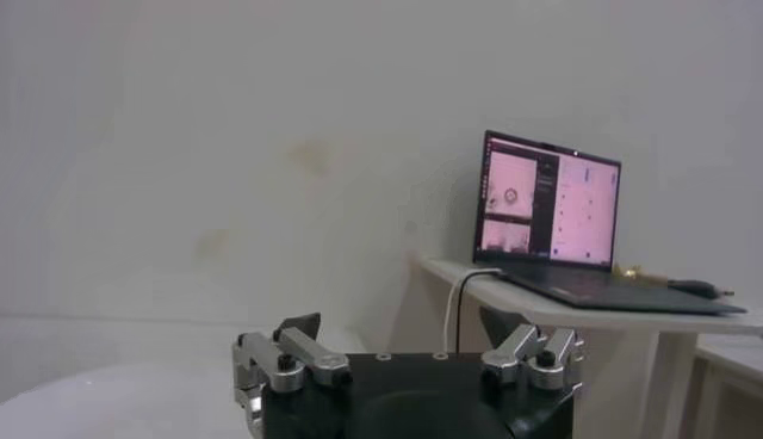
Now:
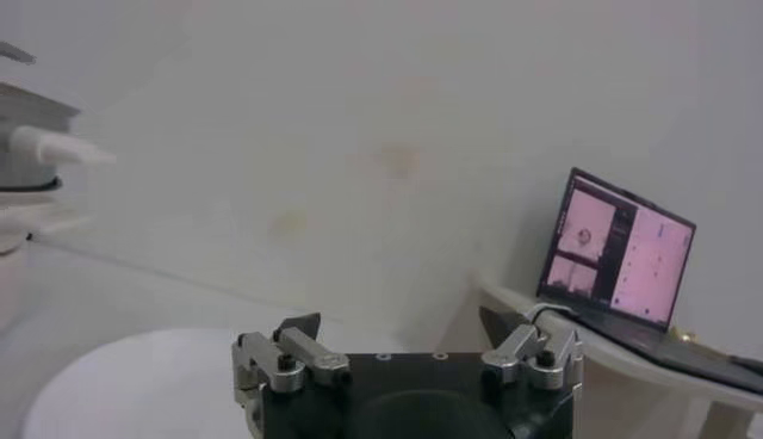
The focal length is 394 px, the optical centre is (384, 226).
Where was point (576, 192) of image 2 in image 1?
[494, 154]
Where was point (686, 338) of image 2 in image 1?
[630, 273]
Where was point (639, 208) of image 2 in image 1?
[561, 157]
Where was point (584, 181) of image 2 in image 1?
[500, 142]
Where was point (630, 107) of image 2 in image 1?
[536, 60]
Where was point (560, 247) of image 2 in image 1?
[488, 211]
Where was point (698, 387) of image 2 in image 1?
[615, 321]
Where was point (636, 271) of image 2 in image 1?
[569, 219]
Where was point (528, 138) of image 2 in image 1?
[440, 110]
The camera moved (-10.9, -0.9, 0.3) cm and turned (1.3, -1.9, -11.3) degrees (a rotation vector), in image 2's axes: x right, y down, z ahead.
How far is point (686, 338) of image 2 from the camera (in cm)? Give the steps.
In image 1: (630, 273)
Lens distortion: small
With the camera's turn undone = (630, 273) rotated by (-1.3, 1.9, 11.3) degrees = (634, 333)
Parallax in x = 634 − 686 = -52 px
Pixels from centre = 634 − 384 = 250 px
Depth = (focal length × move right − pixels from centre × move ahead) / parallax = (394 × (-10.9) − 250 × 0.3) / (-52) = (-4294.6 − 75) / (-52) = -4369.6 / (-52) = 84.0 cm
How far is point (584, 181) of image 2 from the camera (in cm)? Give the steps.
In image 1: (500, 142)
Lens distortion: small
With the camera's turn undone = (500, 142) rotated by (-1.3, 1.9, 11.3) degrees = (527, 176)
Parallax in x = 527 − 584 = -57 px
Pixels from centre = 527 − 384 = 143 px
Depth = (focal length × move right − pixels from centre × move ahead) / parallax = (394 × (-10.9) − 143 × 0.3) / (-57) = (-4294.6 − 42.9) / (-57) = -4337.5 / (-57) = 76.1 cm
